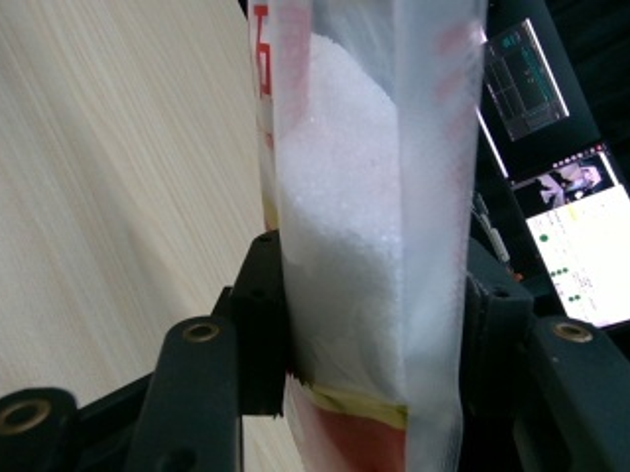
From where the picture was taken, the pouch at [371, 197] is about 6 centimetres away.
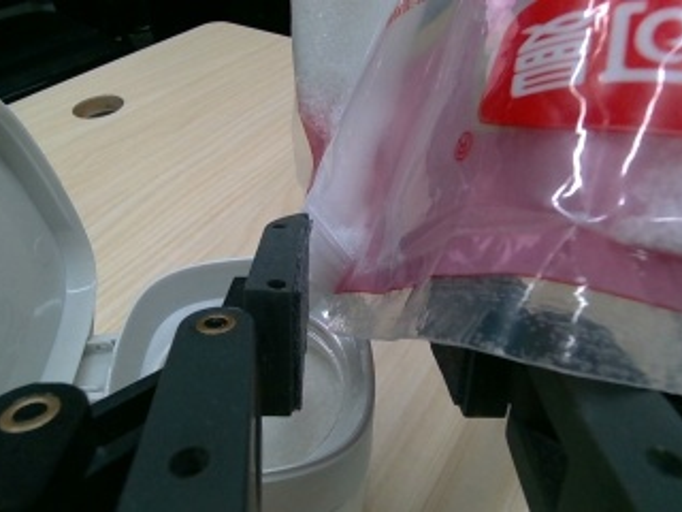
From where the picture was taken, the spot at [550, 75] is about 7 centimetres away.
